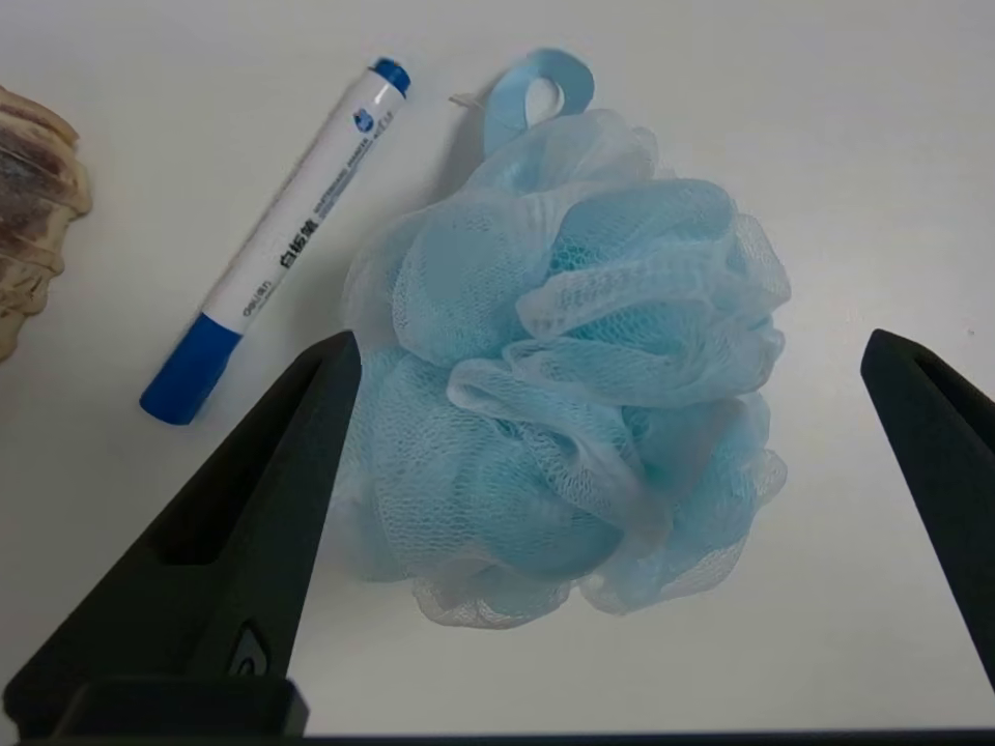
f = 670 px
pouf in view: YES
longest side of the marker: 155 mm
